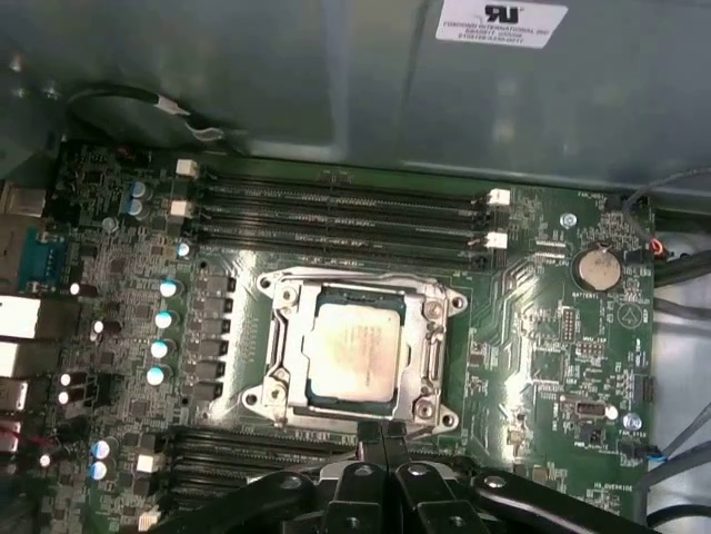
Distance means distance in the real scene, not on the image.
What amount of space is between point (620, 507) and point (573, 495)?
0.072 feet

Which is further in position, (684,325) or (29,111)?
(684,325)

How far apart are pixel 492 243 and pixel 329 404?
0.106 meters

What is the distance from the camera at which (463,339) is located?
0.698 ft

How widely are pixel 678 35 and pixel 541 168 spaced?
0.098m

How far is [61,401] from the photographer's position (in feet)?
0.650

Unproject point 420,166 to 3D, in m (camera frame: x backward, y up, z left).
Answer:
(-0.217, 0.052, -0.033)

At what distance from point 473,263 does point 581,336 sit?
0.064 metres

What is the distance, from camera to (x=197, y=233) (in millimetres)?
212

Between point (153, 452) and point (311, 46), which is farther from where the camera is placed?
point (153, 452)

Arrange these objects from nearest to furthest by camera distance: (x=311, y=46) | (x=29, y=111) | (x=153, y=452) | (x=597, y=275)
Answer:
(x=311, y=46)
(x=29, y=111)
(x=153, y=452)
(x=597, y=275)

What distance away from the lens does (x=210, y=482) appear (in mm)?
204

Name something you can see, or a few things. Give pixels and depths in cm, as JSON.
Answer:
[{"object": "green motherboard", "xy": [557, 334], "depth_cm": 21.3}, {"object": "coin battery", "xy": [600, 267], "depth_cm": 21.0}, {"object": "cpu cover", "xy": [431, 345], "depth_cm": 20.7}]

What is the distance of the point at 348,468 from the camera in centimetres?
11.3

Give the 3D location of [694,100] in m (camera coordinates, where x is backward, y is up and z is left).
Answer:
(-0.137, 0.054, -0.108)

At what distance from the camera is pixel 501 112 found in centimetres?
15.9

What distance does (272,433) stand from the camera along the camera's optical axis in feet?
0.682

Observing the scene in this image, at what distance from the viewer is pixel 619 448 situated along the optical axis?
20.6 centimetres
